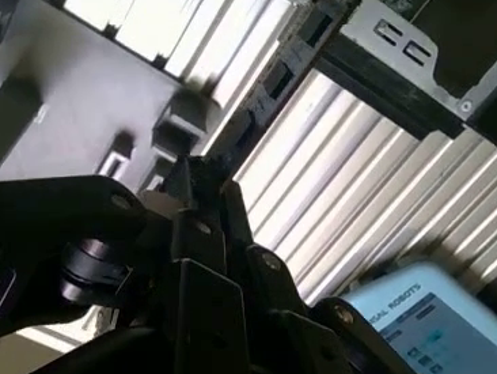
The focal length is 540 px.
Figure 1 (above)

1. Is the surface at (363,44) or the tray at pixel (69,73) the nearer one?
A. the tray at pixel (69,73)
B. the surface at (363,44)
B
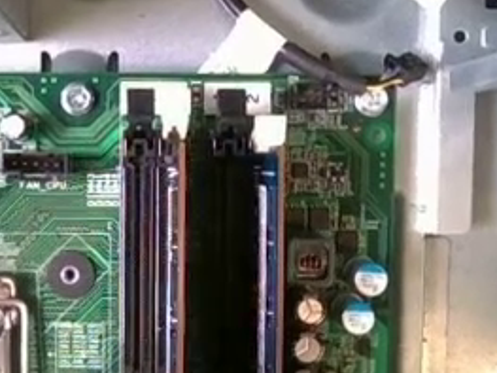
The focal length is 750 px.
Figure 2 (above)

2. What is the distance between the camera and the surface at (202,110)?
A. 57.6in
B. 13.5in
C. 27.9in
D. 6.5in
D
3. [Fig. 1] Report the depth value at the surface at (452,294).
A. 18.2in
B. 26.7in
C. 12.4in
A
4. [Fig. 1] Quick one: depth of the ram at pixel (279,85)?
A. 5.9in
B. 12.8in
A
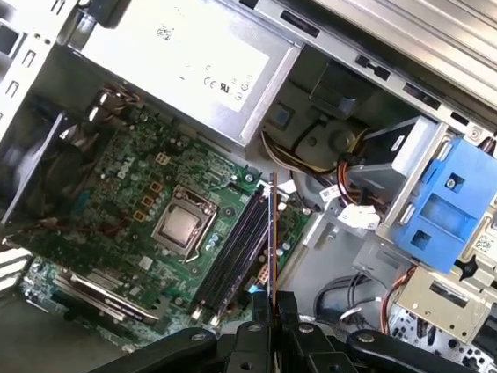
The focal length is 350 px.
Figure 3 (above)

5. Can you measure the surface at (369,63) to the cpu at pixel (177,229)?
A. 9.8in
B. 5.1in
A
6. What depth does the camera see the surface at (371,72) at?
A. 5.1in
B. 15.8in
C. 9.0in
C
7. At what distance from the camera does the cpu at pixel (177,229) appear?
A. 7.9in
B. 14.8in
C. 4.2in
B
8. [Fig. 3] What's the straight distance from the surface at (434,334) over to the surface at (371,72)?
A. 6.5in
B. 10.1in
B
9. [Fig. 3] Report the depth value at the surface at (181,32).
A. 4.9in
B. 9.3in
B
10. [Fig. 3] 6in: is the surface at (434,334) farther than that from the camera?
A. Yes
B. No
A
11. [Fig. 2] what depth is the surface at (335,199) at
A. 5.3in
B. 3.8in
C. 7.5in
C
